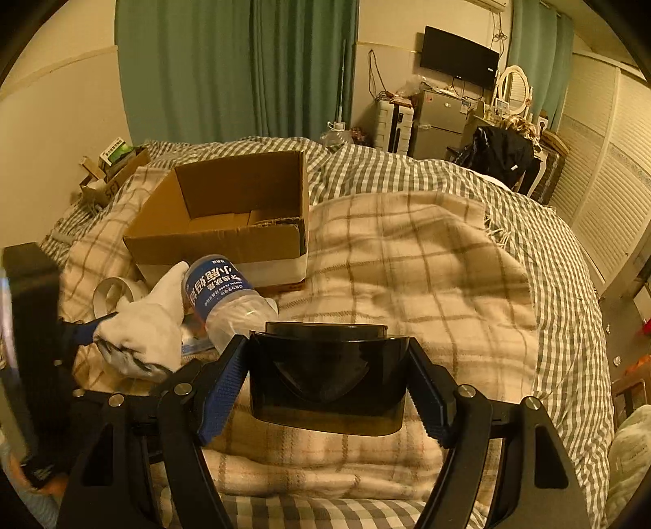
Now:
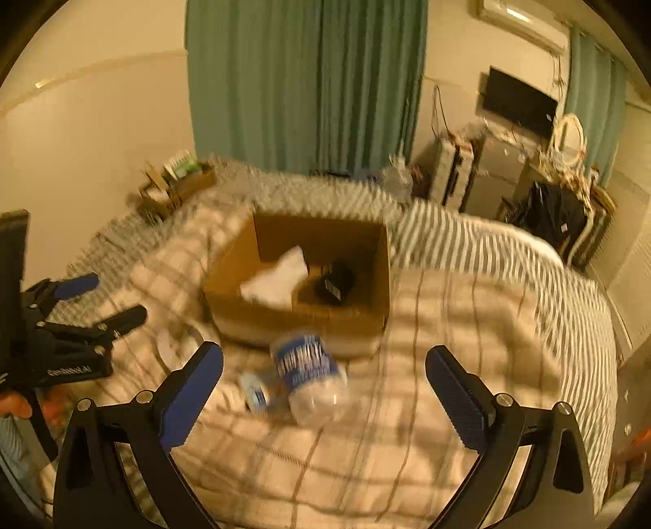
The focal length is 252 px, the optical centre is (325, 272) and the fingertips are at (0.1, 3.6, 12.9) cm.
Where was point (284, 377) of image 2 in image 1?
[196, 303]
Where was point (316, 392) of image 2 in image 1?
[233, 312]
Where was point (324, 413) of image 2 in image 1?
[246, 332]
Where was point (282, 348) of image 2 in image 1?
[193, 275]
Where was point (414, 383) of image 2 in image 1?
[353, 302]
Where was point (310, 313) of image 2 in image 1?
[219, 231]
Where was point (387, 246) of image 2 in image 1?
[305, 170]
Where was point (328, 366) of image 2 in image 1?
[240, 280]
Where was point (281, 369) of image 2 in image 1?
[192, 295]
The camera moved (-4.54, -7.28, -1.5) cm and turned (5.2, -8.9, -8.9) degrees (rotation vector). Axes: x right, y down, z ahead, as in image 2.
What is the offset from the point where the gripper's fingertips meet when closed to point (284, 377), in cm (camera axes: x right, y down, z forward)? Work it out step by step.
Same point in image 1: (196, 303)
Lens distortion: too large to triangulate
Depth by eye ~ 23.2 cm
Right of the camera ~ -4.1 cm
Down from the camera ~ 10.4 cm
From the fingertips = (right, down, depth) - fingertips = (-4.1, 10.4, 23.2) - (0.1, 3.6, 12.9) = (-4.2, 6.8, 10.3) cm
Is that point where the fingertips would close? no
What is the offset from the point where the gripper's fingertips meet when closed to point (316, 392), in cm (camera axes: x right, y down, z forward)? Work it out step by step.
Same point in image 1: (233, 312)
Lens distortion: too large to triangulate
Depth by eye ~ 21.5 cm
Right of the camera ~ -0.8 cm
Down from the camera ~ 11.1 cm
From the fingertips = (right, down, depth) - fingertips = (-0.8, 11.1, 21.5) - (0.1, 3.6, 12.9) = (-0.9, 7.5, 8.6) cm
Is that point where the fingertips would close? no
